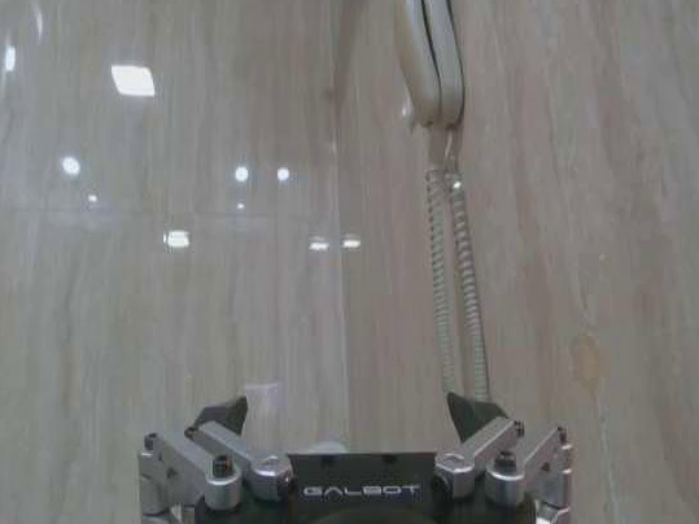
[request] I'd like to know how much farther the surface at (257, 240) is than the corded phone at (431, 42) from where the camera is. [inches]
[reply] Approximately 21.8 in.
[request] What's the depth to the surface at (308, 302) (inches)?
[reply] Somewhere near 40.6 in.
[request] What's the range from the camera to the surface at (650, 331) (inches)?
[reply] Its depth is about 9.6 in.
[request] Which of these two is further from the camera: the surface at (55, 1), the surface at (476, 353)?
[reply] the surface at (55, 1)
